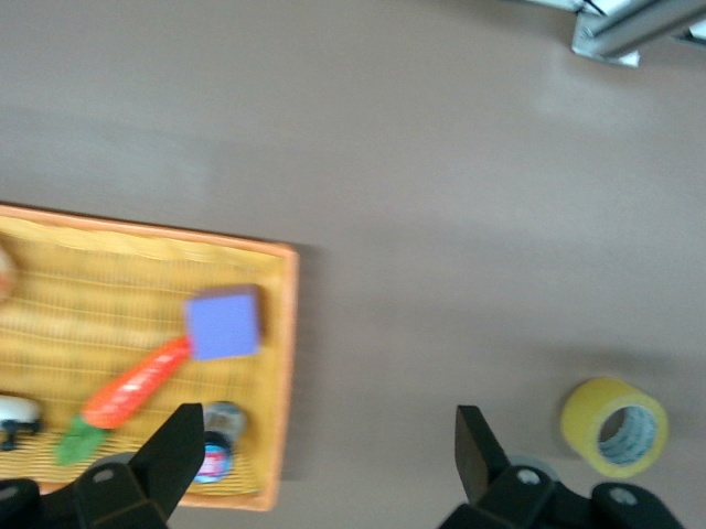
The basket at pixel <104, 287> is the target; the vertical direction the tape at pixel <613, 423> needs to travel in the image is up.
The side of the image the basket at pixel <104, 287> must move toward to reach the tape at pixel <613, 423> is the right.
